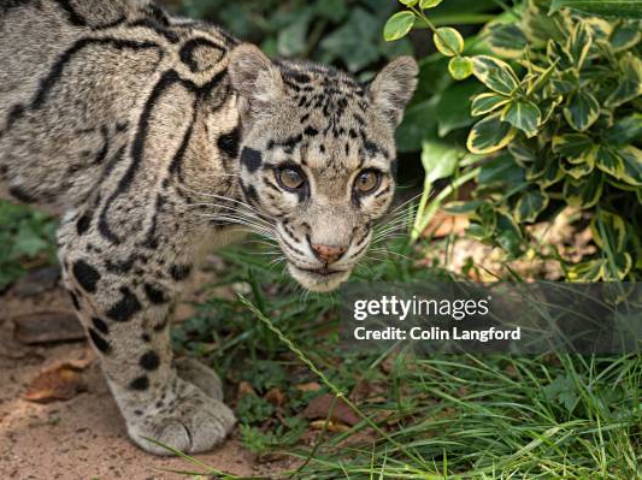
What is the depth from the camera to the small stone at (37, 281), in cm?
693.4
